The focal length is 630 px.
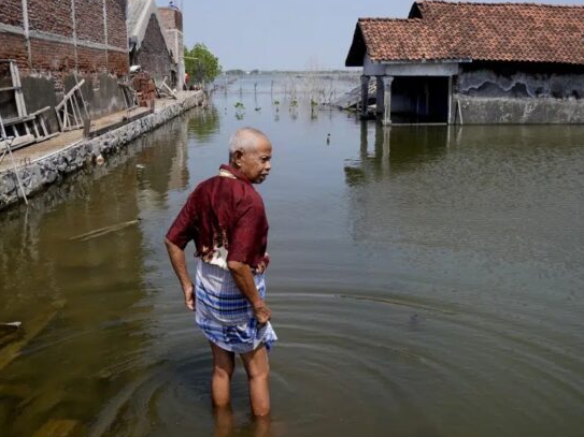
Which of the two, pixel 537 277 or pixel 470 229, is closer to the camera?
pixel 537 277

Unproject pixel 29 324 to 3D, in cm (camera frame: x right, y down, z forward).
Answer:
(-204, 83, 501)

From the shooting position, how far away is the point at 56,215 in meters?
9.03

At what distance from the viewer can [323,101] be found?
36637 millimetres

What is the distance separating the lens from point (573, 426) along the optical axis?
3502mm

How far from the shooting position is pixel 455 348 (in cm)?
454

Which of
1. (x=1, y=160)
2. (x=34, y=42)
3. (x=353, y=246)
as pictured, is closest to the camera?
(x=353, y=246)

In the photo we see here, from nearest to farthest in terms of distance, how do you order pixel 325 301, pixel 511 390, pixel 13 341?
pixel 511 390 → pixel 13 341 → pixel 325 301

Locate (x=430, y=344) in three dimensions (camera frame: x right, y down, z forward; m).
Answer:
(1.02, 0.93, 4.61)

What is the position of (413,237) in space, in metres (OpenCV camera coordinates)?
(1.47, 0.23, 7.58)

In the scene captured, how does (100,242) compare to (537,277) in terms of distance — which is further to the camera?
(100,242)

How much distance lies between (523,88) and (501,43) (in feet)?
5.94

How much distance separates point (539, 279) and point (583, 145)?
39.6ft

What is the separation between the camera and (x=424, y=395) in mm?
3868

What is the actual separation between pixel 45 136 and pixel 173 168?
272 centimetres

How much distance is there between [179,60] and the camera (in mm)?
40611

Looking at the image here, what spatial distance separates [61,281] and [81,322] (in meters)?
1.19

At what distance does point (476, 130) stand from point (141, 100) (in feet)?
45.2

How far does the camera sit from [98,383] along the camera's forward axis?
4028mm

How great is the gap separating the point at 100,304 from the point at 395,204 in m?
5.22

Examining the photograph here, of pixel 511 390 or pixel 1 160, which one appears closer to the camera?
pixel 511 390

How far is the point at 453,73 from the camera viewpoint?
841 inches

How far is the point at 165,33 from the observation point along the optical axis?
34.3 m
